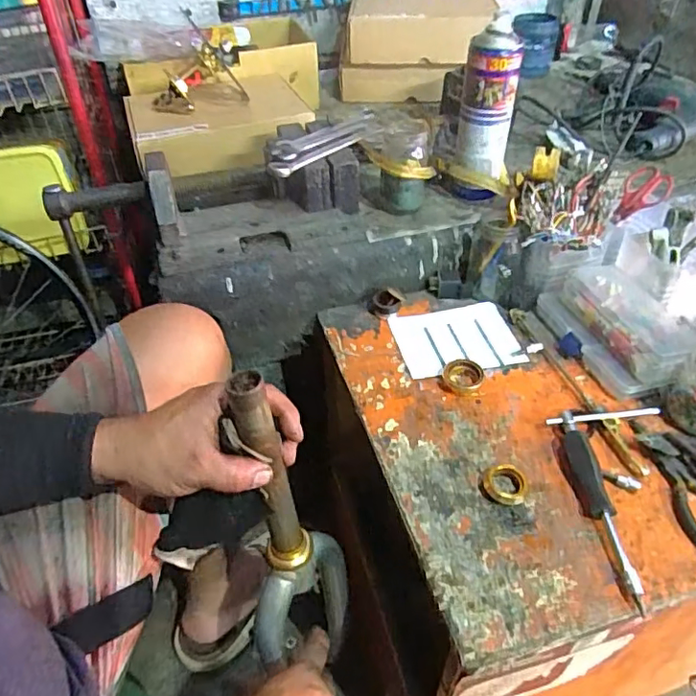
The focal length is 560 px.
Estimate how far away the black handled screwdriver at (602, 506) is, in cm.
49.0
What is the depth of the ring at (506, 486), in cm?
51.0
